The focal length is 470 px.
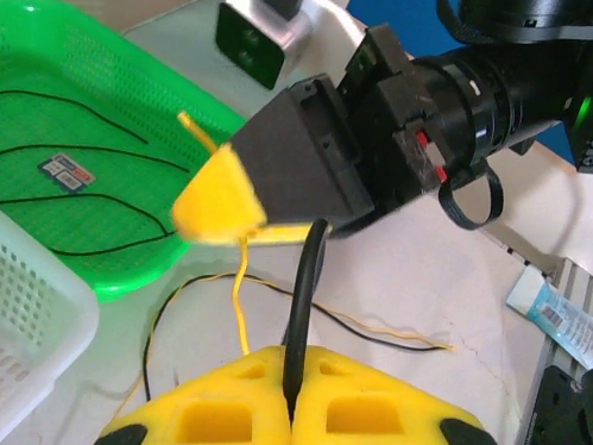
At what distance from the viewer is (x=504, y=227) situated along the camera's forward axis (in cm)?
75.2

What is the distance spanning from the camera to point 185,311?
46.7cm

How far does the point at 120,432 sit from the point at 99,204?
477mm

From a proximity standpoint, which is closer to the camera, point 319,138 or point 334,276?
point 319,138

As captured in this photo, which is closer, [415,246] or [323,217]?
[323,217]

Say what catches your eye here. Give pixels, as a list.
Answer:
- black cable (307,270)

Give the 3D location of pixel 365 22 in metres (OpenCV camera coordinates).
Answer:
(0.105, -0.305, 0.698)

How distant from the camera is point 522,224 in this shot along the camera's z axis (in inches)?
29.03

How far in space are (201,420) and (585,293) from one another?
75.6cm

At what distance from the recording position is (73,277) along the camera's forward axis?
338 millimetres

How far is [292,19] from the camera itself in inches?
8.05

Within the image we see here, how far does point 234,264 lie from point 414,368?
22.5 cm

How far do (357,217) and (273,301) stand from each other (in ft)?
1.112

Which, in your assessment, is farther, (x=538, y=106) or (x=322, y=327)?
(x=322, y=327)

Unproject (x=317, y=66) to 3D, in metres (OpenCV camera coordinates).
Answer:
(0.010, -0.072, 0.211)

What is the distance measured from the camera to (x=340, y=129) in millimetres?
191

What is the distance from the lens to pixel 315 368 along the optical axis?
8.3 centimetres

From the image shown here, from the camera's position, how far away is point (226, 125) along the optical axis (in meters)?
0.518
